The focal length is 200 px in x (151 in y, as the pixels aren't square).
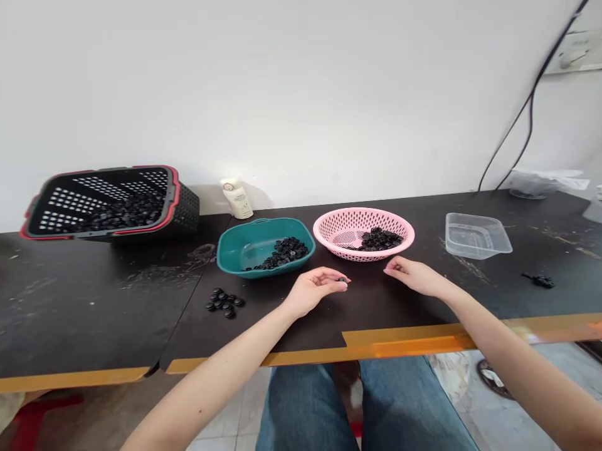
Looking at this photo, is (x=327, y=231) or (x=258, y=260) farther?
(x=327, y=231)

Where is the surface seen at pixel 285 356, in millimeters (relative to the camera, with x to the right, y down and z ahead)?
(-24, 278, 318)

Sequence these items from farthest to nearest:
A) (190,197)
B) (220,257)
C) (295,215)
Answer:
(295,215), (190,197), (220,257)

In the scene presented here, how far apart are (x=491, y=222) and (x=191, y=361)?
76.5 centimetres

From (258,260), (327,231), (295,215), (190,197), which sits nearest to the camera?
(258,260)

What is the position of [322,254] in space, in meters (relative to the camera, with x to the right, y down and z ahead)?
(0.062, 0.111, 0.580)

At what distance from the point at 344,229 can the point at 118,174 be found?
26.60 inches

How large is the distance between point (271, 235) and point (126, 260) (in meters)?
0.428

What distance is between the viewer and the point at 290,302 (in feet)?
1.089

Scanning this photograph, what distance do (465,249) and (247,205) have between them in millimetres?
649

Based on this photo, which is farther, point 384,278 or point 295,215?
point 295,215

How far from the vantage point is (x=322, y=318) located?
37.1 cm

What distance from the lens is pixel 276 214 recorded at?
77.7cm

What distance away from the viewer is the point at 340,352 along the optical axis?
0.316 metres

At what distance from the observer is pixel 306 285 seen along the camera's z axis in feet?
1.132

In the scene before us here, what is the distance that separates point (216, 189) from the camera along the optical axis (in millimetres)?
751

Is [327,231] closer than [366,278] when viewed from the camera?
No

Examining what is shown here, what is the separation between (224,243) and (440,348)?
48.1 centimetres

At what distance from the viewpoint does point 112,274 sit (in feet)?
1.738

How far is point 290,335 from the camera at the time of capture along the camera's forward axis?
34.7 cm

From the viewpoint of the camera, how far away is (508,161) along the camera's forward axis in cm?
67.0

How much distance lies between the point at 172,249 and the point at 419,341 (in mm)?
658

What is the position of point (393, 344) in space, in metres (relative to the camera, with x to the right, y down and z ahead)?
(0.146, 0.250, 0.310)
